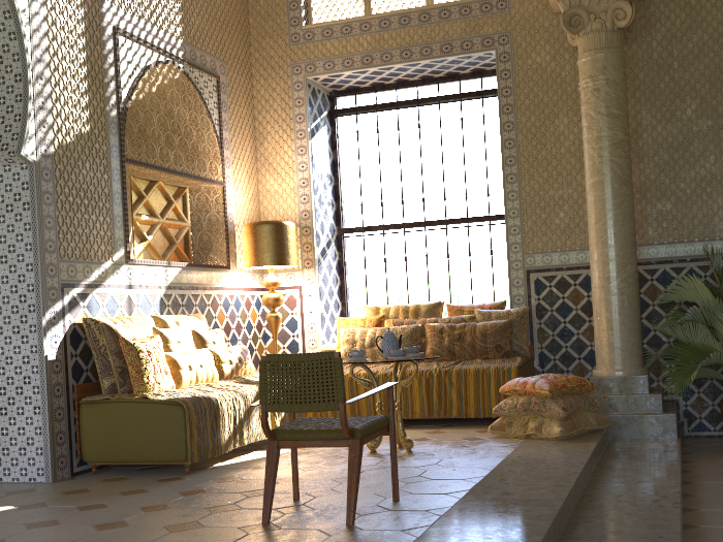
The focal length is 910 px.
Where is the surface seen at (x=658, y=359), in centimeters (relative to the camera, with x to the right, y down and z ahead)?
(368, 110, 1120)

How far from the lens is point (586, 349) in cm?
1205

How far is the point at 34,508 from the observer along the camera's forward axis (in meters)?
7.60

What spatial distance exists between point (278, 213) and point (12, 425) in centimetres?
562

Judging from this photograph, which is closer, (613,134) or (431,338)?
(613,134)

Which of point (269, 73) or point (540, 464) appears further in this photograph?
point (269, 73)

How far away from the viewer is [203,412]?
9.04m

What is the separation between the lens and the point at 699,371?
33.2 feet

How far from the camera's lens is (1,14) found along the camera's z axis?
29.5ft

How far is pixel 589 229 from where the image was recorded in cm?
1136

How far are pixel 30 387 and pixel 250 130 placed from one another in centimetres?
590

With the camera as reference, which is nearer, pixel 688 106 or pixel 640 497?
pixel 640 497

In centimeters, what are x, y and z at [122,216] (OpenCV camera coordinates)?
(-267, -61, 1033)

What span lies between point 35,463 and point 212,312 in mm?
3674

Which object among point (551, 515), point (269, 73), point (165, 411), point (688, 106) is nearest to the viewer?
point (551, 515)

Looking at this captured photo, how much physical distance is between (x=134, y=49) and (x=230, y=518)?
6278mm

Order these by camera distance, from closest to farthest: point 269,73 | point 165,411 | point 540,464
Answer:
point 540,464, point 165,411, point 269,73

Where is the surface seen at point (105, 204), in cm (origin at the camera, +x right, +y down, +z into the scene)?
(-277, -71, 1005)

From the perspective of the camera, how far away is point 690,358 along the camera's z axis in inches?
381

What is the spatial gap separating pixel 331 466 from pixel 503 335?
3714mm

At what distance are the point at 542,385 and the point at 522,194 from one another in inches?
135

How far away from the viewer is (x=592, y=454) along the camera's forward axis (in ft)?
28.6

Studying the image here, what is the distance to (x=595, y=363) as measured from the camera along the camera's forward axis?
12013 mm
